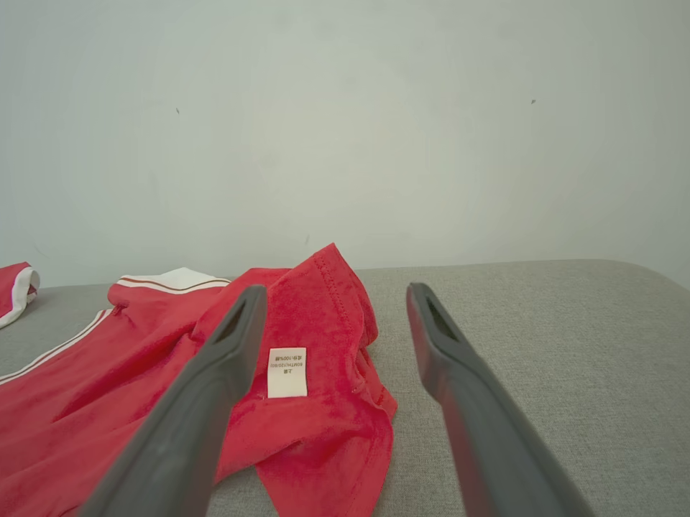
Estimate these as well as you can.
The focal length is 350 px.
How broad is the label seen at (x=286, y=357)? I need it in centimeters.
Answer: 2.6 centimeters
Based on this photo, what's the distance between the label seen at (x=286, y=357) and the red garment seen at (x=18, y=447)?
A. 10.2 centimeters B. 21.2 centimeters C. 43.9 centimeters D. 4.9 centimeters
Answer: B
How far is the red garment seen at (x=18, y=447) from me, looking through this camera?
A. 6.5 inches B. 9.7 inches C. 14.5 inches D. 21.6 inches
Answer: B
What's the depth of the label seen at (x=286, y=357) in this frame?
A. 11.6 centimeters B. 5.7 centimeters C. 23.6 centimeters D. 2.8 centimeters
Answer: C
